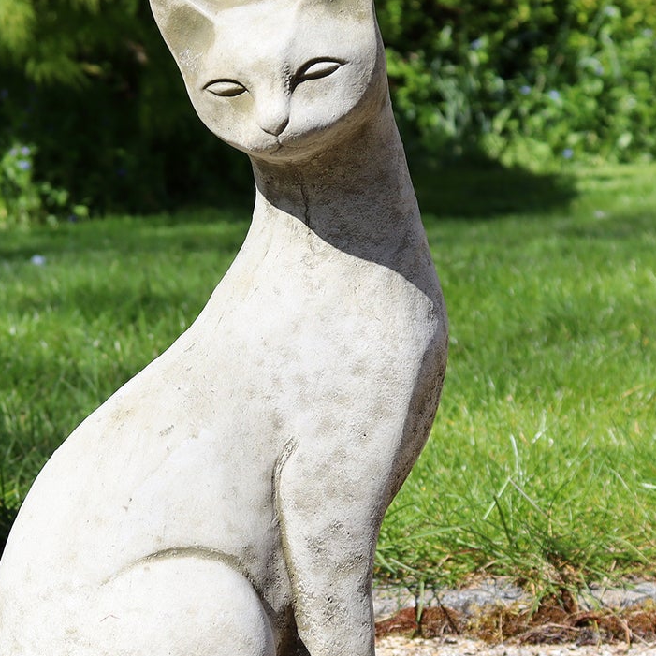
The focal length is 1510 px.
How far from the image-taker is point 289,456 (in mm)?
1986

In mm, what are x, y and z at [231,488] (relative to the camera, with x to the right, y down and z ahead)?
(-125, 207, 1944)

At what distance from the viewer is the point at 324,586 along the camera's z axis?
78.7 inches

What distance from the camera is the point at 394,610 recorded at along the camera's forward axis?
10.0ft

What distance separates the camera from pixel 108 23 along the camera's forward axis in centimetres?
777

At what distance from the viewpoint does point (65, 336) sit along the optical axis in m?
4.84

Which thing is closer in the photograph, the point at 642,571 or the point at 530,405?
the point at 642,571

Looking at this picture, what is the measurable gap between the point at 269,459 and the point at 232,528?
0.10m

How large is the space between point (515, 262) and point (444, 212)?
2235 mm

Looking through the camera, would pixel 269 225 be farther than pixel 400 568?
No

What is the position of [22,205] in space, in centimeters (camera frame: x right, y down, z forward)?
(-168, -67, 822)

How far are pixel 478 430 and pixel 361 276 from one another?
6.21 ft

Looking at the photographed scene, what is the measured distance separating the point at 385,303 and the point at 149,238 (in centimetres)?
534

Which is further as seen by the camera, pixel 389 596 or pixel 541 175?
pixel 541 175

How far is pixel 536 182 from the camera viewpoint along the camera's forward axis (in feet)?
30.7

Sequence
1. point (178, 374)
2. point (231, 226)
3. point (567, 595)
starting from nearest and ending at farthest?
point (178, 374) < point (567, 595) < point (231, 226)

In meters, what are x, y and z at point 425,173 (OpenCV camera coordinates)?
(0.61, -0.98, 9.69)

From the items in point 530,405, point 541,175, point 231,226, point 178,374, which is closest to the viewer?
point 178,374

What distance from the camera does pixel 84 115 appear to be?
8395 millimetres

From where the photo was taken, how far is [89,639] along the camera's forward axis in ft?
6.27

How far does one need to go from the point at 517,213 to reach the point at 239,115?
660 cm

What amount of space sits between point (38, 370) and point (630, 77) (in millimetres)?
7157

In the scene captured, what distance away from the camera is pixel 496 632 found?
295cm
